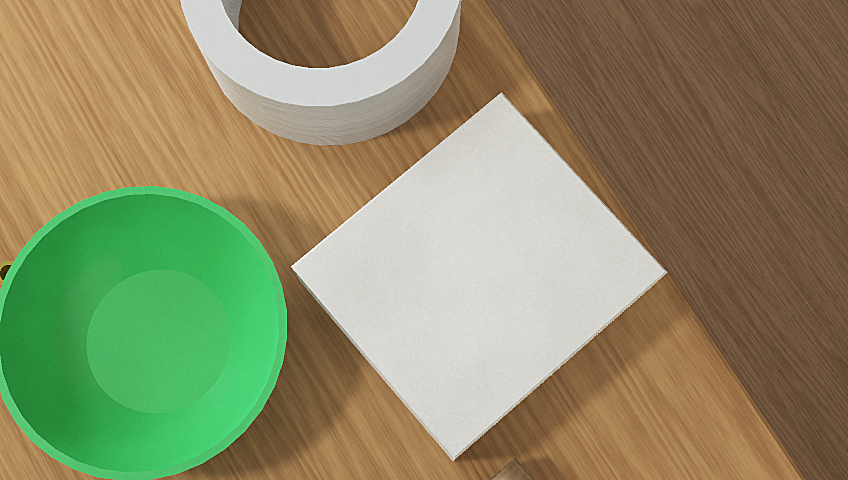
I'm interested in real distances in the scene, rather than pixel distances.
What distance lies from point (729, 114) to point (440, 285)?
0.985 m

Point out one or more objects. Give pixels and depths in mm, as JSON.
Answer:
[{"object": "bowl", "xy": [140, 333], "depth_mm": 442}]

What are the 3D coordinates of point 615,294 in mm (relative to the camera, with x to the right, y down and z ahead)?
(69, 20, 414)

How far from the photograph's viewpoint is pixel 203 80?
468 mm

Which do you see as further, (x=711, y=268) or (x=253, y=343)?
(x=711, y=268)

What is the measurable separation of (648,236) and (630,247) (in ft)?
2.935

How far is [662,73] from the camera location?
1.336 meters

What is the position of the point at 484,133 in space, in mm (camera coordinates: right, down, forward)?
(22, -39, 428)

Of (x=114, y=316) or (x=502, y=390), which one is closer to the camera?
(x=502, y=390)

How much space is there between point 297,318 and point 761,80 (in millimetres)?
1012

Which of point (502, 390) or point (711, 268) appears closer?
point (502, 390)

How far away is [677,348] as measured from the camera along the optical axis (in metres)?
0.444

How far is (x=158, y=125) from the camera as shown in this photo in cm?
46.4

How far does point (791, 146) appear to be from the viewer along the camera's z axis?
4.320 ft

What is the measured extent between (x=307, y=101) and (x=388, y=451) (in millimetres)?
134

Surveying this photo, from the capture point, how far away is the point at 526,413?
43.9cm

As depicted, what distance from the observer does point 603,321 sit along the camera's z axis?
41.2cm

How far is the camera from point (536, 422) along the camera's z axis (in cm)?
43.8
